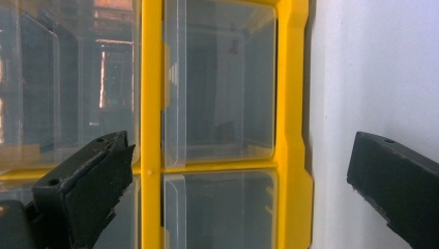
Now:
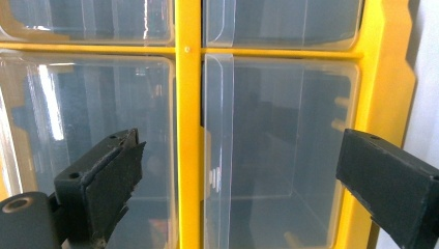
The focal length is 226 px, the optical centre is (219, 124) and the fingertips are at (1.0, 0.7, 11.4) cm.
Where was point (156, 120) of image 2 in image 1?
[124, 222]
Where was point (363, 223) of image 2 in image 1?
out of view
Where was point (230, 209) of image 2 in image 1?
out of view
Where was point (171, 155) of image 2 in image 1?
out of view
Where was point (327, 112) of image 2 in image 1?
[261, 199]
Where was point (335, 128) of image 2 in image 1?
[268, 210]
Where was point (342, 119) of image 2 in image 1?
[270, 207]
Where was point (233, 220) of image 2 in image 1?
out of view
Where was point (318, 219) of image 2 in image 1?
out of view
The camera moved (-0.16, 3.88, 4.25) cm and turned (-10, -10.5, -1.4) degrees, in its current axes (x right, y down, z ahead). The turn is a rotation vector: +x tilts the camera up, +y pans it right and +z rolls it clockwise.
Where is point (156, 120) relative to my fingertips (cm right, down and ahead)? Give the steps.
In image 1: (124, 222)
Lens distortion: small
Corrected for the turn = (124, 222) rotated by (10, 10.5, 1.4) degrees = (172, 172)
Parallax in y = 172 - 120 = 52 px
Pixels from centre = 172 - 124 = 48 px
Depth = (focal length * move down - pixels from centre * move ahead) / parallax = (226 * 3.88 - 48 * 4.25) / 52 = (876.88 - 204) / 52 = 672.88 / 52 = 12.9 cm
Right of the camera = (x - centre x) * depth / focal length = (156 - 219) * 12.9 / 226 = -3.6 cm
Down from the camera = (y - centre y) * depth / focal length = (120 - 124) * 12.9 / 226 = -0.2 cm
Offset = (right, down, depth) - fingertips = (-3.6, -0.2, 12.9) - (1.0, 0.7, 11.4) = (-4.6, -0.9, 1.5) cm
Between the fingers? no
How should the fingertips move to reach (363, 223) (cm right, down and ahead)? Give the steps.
In image 1: out of view, so can't triangulate
Depth by eye: about 13.2 cm
Right of the camera: about 8.6 cm
Down from the camera: about 5.9 cm
Offset = (right, down, depth) - fingertips = (8.6, 5.9, 13.2) - (1.0, 0.7, 11.4) = (7.6, 5.2, 1.8) cm
Between the fingers? no
